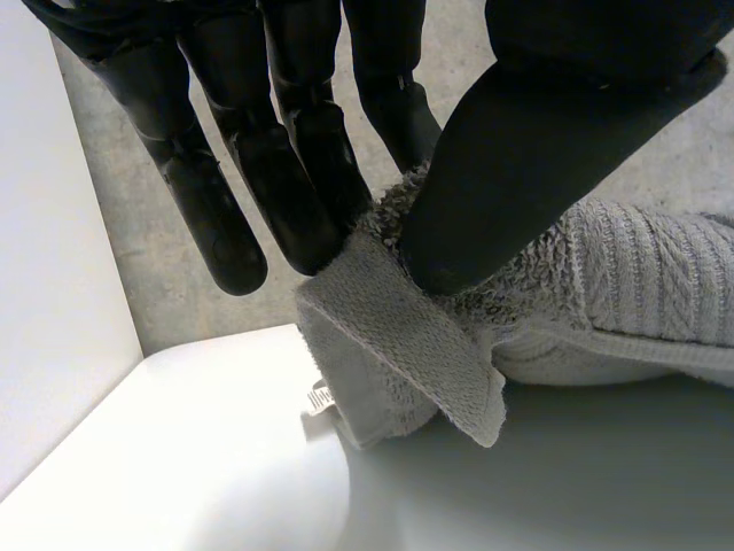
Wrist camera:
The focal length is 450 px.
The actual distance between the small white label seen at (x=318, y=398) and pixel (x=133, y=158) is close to 409 millimeters.
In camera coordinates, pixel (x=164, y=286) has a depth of 613 millimeters.
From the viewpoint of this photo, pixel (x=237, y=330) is 636 millimeters away.
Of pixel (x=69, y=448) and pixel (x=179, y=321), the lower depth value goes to pixel (x=69, y=448).
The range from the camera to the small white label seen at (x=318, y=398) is 388 millimeters.
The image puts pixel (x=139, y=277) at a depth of 607 millimeters.
